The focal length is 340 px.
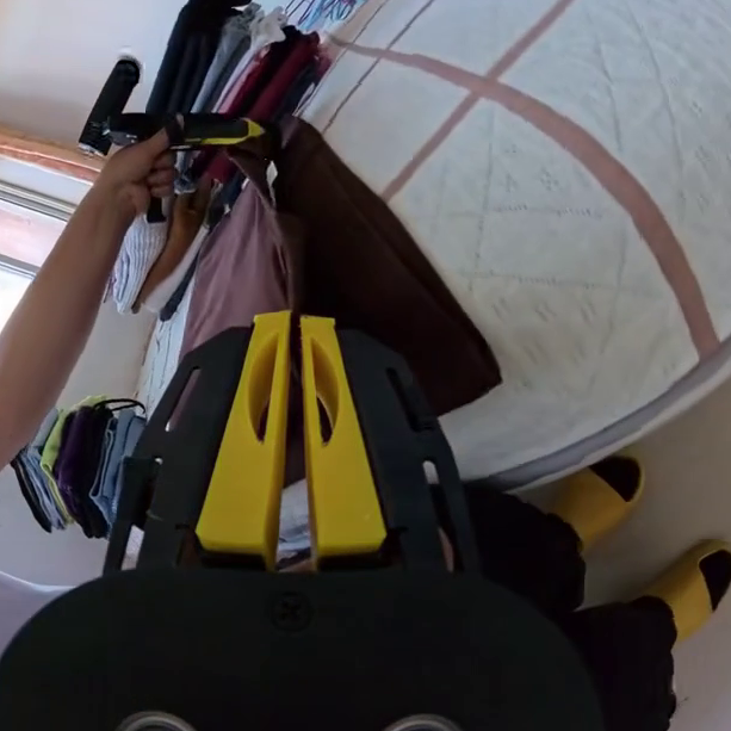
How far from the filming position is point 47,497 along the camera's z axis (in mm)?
731

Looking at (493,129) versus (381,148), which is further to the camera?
(381,148)

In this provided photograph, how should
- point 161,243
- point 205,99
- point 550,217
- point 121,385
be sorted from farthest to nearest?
1. point 121,385
2. point 161,243
3. point 205,99
4. point 550,217

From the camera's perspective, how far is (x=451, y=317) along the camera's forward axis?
7.28 inches

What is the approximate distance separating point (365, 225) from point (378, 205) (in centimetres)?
1.9

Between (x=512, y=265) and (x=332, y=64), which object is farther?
(x=332, y=64)

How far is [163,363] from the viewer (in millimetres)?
902

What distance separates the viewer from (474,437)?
0.708 feet

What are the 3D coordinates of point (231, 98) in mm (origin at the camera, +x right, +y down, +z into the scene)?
(-239, -543, 515)

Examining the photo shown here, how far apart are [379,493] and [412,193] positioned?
0.207 metres

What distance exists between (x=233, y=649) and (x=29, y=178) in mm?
3337

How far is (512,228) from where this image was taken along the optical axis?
0.165 meters

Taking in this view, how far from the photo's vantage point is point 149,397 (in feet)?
3.194

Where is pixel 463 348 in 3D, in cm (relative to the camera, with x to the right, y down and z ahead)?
(5.3, -0.9, 18.0)

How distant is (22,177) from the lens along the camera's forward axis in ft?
4.800

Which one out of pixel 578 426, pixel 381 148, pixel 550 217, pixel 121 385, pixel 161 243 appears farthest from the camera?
pixel 121 385

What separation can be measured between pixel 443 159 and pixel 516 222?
0.077 metres

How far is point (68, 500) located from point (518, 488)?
121.4 cm

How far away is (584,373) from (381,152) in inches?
9.03

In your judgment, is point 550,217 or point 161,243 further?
point 161,243

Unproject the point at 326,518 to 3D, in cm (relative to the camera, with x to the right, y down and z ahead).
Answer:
(-0.7, 3.1, 6.4)

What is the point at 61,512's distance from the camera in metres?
0.801

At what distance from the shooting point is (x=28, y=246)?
154.0cm
